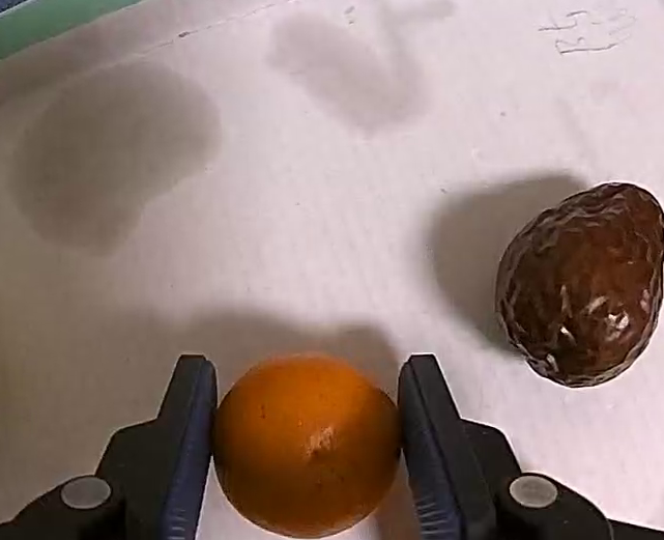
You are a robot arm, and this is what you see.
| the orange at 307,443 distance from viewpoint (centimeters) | 10 |
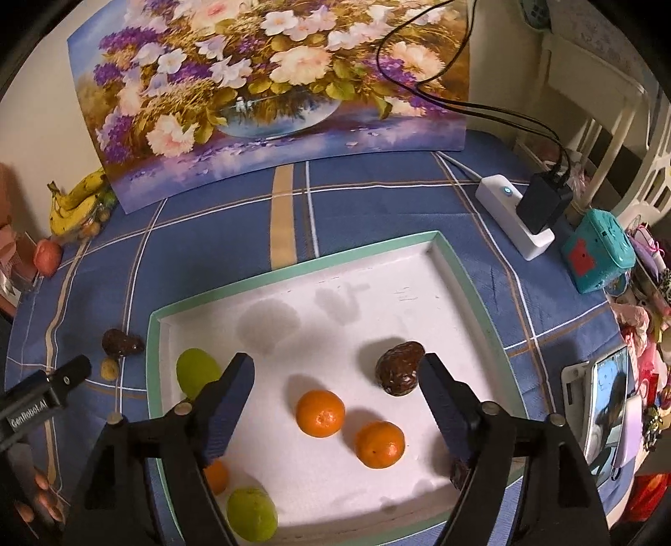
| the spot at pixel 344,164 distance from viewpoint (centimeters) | 32 |
